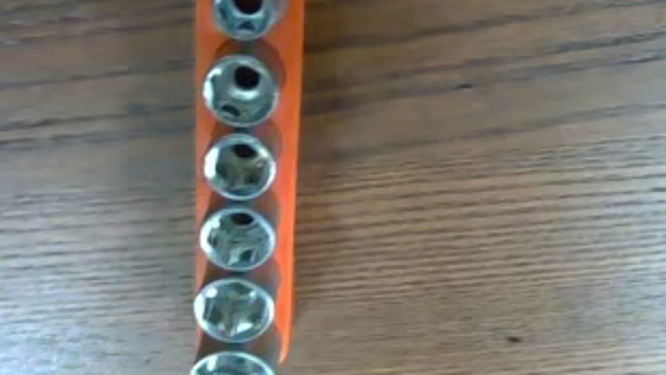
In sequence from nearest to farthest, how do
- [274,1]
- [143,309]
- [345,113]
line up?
[274,1]
[345,113]
[143,309]

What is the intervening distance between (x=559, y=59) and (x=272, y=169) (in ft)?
0.18

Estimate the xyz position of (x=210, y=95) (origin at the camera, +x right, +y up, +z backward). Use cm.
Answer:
(-1.8, 1.4, -10.9)

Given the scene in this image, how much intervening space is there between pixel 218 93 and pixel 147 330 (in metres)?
0.07

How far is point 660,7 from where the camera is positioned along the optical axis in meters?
0.12

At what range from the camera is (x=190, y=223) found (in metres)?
0.14

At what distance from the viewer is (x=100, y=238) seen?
0.14 metres

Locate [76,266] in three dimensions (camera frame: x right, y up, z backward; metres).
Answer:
(-0.051, -0.016, -0.147)

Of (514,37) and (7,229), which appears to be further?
(7,229)

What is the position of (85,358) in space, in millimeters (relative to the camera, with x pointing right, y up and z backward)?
(-53, -37, -158)

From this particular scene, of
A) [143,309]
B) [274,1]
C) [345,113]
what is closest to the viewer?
[274,1]

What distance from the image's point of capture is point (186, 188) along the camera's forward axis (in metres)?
0.14

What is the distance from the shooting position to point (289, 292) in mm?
135

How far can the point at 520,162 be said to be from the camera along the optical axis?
0.13m

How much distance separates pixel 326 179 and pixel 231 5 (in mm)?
42

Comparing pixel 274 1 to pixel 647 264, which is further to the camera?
pixel 647 264

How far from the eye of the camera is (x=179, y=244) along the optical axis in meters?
0.14

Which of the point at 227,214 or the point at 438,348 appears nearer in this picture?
the point at 227,214

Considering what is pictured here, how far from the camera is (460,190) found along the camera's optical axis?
0.14 meters

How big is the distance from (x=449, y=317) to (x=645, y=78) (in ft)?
0.21

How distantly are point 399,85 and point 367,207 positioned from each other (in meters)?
0.03

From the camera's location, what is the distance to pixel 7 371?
160mm
